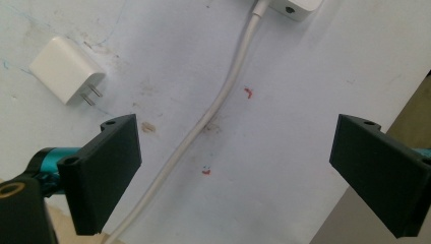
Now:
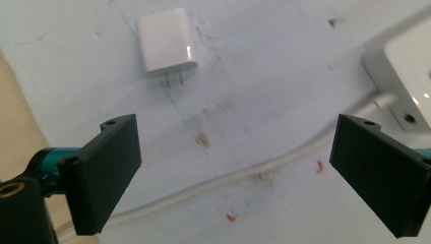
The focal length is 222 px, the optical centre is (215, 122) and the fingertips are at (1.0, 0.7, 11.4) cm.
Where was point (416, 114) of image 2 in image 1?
[290, 4]
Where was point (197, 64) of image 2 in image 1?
[102, 73]
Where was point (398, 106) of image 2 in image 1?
[276, 3]
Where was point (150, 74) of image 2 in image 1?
[71, 104]
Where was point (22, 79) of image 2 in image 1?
out of view
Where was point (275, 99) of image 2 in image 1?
[181, 60]
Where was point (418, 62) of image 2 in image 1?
out of view
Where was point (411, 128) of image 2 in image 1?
[295, 16]
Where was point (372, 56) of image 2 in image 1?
out of view
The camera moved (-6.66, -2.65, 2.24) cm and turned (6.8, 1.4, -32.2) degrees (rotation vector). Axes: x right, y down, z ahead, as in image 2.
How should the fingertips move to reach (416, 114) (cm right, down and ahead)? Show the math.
In image 1: (290, 4)
Lens distortion: small
With the camera's turn undone = (290, 4) rotated by (-6.8, -1.4, 32.2) degrees = (323, 88)
Shift in x = 323 − 416 = -93 px
Pixels from centre = 323 − 215 = 108 px
Depth = (focal length × move right − pixels from centre × move ahead) ÷ shift = (222 × (-6.66) − 108 × 2.24) ÷ (-93) = (-1478.52 − 241.92) ÷ (-93) = -1720.44 ÷ (-93) = 18.5 cm
Right of the camera ≈ 17.0 cm
Down from the camera ≈ -0.7 cm
Offset = (right, down, depth) − fingertips = (17.0, -0.7, 18.5) − (1.0, 0.7, 11.4) = (16.0, -1.4, 7.1) cm
Would the fingertips close on that exact spot? no
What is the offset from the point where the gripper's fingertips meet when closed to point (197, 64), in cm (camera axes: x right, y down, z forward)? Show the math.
In image 1: (102, 73)
Lens distortion: small
With the camera's turn undone = (102, 73) rotated by (-6.8, -1.4, 32.2) degrees = (135, 46)
Shift in x = 135 − 197 = -62 px
Pixels from centre = 135 − 215 = -80 px
Depth = (focal length × move right − pixels from centre × move ahead) ÷ shift = (222 × (-6.66) − (-80) × 2.24) ÷ (-62) = (-1478.52 − (-179.2)) ÷ (-62) = -1299.32 ÷ (-62) = 21.0 cm
Right of the camera = (x − centre x) × depth ÷ focal length = (197 − 215) × 21.0 ÷ 222 = -1.7 cm
Down from the camera = (y − centre y) × depth ÷ focal length = (64 − 122) × 21.0 ÷ 222 = -5.5 cm
Offset = (right, down, depth) − fingertips = (-1.7, -5.5, 21.0) − (1.0, 0.7, 11.4) = (-2.7, -6.2, 9.6) cm
Would the fingertips close on that exact spot? no
